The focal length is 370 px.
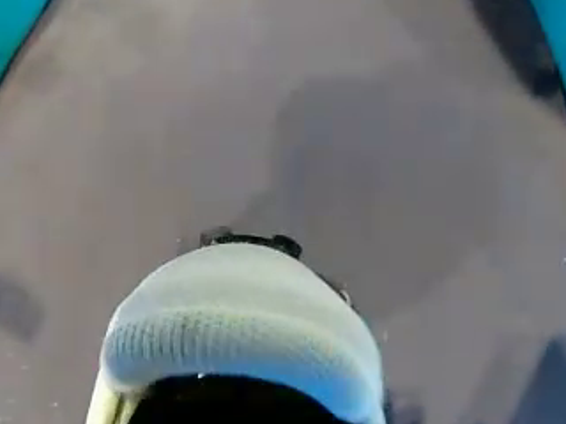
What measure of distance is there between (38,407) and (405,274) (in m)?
0.19

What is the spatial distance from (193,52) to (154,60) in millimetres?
23

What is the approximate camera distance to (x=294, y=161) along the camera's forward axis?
0.18 meters

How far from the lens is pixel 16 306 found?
0.14 metres

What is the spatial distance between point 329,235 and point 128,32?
176 mm

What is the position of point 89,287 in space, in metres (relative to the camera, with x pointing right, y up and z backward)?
(-0.089, -0.034, -0.152)

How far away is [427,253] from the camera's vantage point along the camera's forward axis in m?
0.17

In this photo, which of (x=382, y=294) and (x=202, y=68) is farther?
(x=202, y=68)

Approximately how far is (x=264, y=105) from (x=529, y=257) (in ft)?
0.57

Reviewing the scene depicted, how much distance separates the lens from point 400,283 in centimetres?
16.8

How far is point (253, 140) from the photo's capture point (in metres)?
0.18

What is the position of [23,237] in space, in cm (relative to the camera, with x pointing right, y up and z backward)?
(-13.0, -1.2, -15.6)

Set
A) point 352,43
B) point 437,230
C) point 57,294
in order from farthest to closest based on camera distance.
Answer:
point 352,43
point 437,230
point 57,294

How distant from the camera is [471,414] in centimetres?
15.0

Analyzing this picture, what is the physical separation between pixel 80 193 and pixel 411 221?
166mm

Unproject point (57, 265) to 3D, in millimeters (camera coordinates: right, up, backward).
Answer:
(-107, -25, -154)

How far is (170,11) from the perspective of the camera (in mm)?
211

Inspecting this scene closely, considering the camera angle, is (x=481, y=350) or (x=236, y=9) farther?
(x=236, y=9)

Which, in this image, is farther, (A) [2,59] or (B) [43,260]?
(A) [2,59]

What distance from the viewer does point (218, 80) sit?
0.20m

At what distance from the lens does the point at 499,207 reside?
0.618 ft

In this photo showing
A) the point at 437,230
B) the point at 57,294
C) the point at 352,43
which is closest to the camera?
the point at 57,294

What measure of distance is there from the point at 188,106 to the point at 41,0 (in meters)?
0.16
